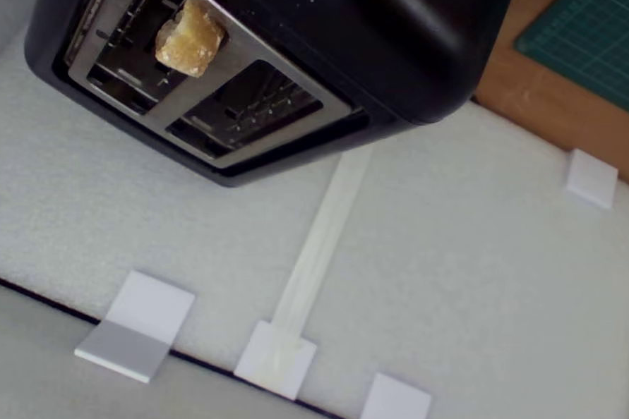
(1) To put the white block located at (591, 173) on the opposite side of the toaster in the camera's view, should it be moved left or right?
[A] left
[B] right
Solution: A
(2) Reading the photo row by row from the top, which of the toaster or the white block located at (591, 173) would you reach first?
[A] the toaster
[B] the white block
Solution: A
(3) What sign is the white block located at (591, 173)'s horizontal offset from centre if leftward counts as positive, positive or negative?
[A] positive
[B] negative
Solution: B
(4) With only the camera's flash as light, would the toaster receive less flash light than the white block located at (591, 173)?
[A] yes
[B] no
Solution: B
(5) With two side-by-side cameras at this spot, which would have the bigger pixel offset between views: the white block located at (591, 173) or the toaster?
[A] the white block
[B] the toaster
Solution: B
